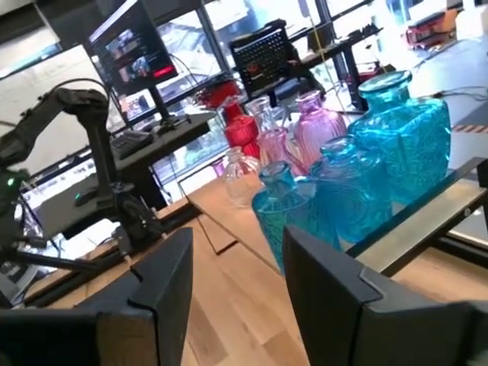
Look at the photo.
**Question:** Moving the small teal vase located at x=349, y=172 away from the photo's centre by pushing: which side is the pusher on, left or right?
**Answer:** Left.

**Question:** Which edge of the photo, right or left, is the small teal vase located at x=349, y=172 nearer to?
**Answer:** Right.

